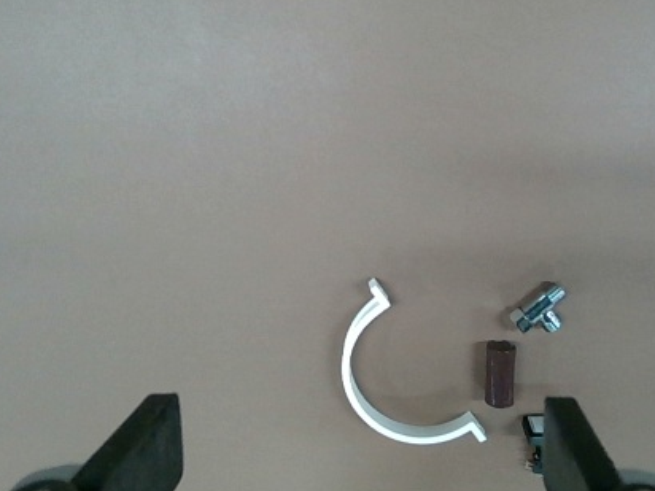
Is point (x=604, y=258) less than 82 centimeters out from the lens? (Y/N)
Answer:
Y
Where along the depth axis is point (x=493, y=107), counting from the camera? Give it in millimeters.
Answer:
From the lens, point (x=493, y=107) is about 572 millimeters away.
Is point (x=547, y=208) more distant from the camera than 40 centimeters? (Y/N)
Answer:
Y
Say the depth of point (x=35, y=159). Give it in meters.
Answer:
The distance from the camera to point (x=35, y=159) is 0.616 meters.
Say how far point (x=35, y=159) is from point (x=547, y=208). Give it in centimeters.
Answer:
A straight line from point (x=35, y=159) to point (x=547, y=208) would be 49.7 centimeters long.
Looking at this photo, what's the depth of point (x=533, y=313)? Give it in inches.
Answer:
Point (x=533, y=313) lies at roughly 23.4 inches from the camera.
